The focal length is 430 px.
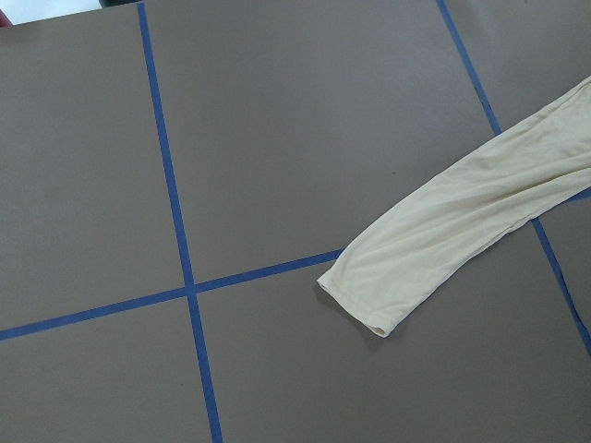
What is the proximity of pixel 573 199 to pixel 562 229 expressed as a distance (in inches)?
1.65

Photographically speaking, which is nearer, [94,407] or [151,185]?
[94,407]

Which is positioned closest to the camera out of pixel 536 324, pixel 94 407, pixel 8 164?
pixel 94 407

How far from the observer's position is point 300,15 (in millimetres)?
576

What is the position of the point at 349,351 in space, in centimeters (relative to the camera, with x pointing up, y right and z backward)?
(-13.4, 5.6, -45.2)

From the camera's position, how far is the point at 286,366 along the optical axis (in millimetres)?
446

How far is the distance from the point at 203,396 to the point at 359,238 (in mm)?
234

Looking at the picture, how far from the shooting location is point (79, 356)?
44.4 cm

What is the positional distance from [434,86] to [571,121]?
0.574 feet

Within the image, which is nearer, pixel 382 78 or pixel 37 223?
pixel 37 223

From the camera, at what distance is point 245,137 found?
52.2cm

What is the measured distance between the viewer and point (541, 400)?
44.1 centimetres

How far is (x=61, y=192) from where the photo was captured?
0.496m

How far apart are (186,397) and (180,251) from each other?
15.3cm

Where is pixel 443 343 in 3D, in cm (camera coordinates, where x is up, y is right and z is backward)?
(-12.7, 15.7, -45.6)

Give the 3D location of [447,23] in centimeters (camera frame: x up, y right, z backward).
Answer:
(27.0, 20.4, -57.7)

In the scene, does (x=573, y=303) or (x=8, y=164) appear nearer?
(x=573, y=303)

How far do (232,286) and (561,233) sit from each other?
15.01 inches

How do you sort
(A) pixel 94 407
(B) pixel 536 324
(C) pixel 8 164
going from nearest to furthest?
(A) pixel 94 407 < (B) pixel 536 324 < (C) pixel 8 164

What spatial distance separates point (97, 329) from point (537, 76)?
61.4 cm

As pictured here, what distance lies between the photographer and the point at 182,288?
0.467 metres

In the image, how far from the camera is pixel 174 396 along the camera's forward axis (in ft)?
1.427

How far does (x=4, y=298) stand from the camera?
1.507 feet
